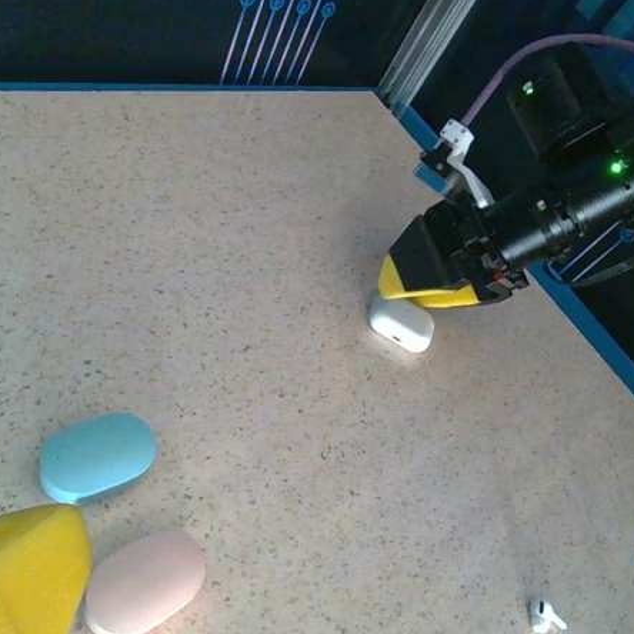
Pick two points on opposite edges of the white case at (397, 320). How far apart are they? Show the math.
Physical size: about 6.0 cm
Endpoints: (370, 307), (432, 337)
Size in pixels = sqrt((432 - 370)^2 + (337 - 307)^2) = 69 px
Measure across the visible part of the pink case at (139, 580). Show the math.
Physical size: about 4.1 cm
Endpoints: (121, 549), (164, 620)
Size in pixels = sqrt((164 - 121)^2 + (620 - 549)^2) = 83 px
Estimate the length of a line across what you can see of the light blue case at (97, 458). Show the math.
Physical size: about 4.1 cm
Endpoints: (82, 421), (110, 490)
Size in pixels = sqrt((110 - 82)^2 + (490 - 421)^2) = 74 px
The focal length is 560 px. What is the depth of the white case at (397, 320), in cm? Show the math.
Distance = focal length * physical size / size in pixels = 560 * 6.0 / 69 = 48.7 cm
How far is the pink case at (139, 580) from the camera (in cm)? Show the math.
Distance = focal length * physical size / size in pixels = 560 * 4.1 / 83 = 27.7 cm
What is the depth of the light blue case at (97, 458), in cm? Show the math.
Distance = focal length * physical size / size in pixels = 560 * 4.1 / 74 = 31.0 cm
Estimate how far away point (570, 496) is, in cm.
48.1
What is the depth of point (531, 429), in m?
0.507
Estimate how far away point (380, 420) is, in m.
0.430
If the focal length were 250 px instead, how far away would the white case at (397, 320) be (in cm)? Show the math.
Distance = focal length * physical size / size in pixels = 250 * 6.0 / 69 = 21.7 cm
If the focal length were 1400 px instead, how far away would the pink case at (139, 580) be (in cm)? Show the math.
Distance = focal length * physical size / size in pixels = 1400 * 4.1 / 83 = 69.2 cm
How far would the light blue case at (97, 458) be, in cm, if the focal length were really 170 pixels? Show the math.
Distance = focal length * physical size / size in pixels = 170 * 4.1 / 74 = 9.4 cm
